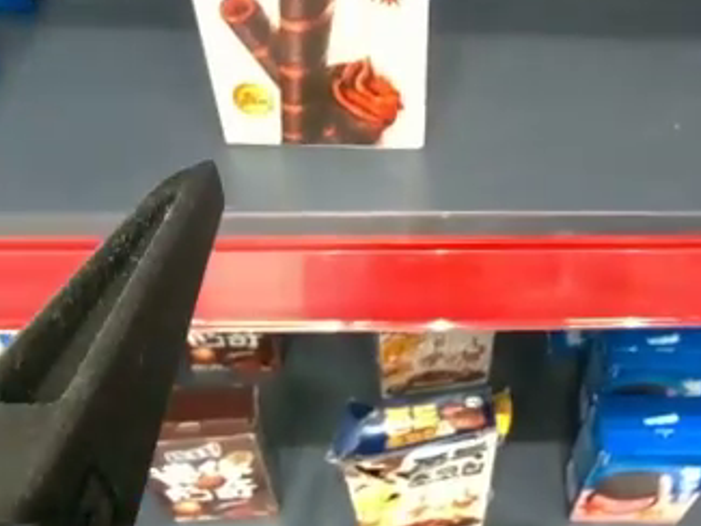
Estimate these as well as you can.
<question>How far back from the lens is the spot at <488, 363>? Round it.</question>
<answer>24 inches</answer>
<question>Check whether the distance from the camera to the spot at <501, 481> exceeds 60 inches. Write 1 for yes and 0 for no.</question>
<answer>0</answer>
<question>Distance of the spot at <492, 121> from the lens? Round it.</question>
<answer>11 inches</answer>
